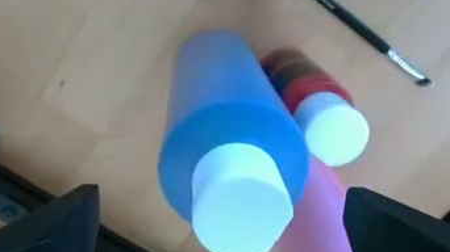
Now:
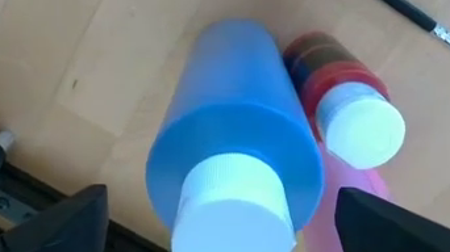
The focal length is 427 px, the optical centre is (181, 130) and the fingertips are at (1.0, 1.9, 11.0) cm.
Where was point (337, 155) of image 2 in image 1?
[313, 153]
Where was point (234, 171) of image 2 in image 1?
[245, 156]
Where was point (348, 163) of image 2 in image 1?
[321, 160]
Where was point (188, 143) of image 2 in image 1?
[200, 134]
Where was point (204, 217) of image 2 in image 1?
[221, 192]
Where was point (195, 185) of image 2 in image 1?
[210, 168]
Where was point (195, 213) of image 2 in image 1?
[213, 189]
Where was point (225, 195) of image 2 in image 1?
[240, 174]
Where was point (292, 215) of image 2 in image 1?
[290, 194]
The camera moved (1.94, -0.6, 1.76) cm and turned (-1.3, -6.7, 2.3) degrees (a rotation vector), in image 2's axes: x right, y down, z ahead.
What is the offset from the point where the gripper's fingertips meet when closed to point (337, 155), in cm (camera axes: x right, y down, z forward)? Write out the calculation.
Match in image 1: (313, 153)
Lens distortion: small
With the camera's turn undone = (313, 153) rotated by (1.3, 6.7, -2.3) degrees = (371, 138)
Disparity in x = 371 - 337 = 34 px
Pixels from centre = 371 - 181 = 190 px
Depth = (focal length * move right - pixels from centre * move ahead) / disparity = (427 * 1.94 - 190 * 1.76) / 34 = (828.38 - 334.4) / 34 = 493.98 / 34 = 14.5 cm
Right of the camera = (x - centre x) * depth / focal length = (337 - 181) * 14.5 / 427 = 5.3 cm
Down from the camera = (y - centre y) * depth / focal length = (155 - 130) * 14.5 / 427 = 0.8 cm
From the fingertips = (right, down, depth) - fingertips = (5.3, 0.8, 14.5) - (1.0, 1.9, 11.0) = (4.3, -1.1, 3.5) cm
Between the fingers? no
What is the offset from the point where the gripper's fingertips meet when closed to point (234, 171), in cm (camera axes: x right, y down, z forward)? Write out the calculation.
Match in image 1: (245, 156)
Lens distortion: small
With the camera's turn undone = (245, 156) rotated by (1.3, 6.7, -2.3) degrees = (298, 143)
Disparity in x = 298 - 234 = 64 px
Pixels from centre = 298 - 181 = 117 px
Depth = (focal length * move right - pixels from centre * move ahead) / disparity = (427 * 1.94 - 117 * 1.76) / 64 = (828.38 - 205.92) / 64 = 622.46 / 64 = 9.7 cm
Right of the camera = (x - centre x) * depth / focal length = (234 - 181) * 9.7 / 427 = 1.2 cm
Down from the camera = (y - centre y) * depth / focal length = (171 - 130) * 9.7 / 427 = 0.9 cm
From the fingertips = (right, down, depth) - fingertips = (1.2, 0.9, 9.7) - (1.0, 1.9, 11.0) = (0.2, -1.0, -1.3) cm
Between the fingers? maybe
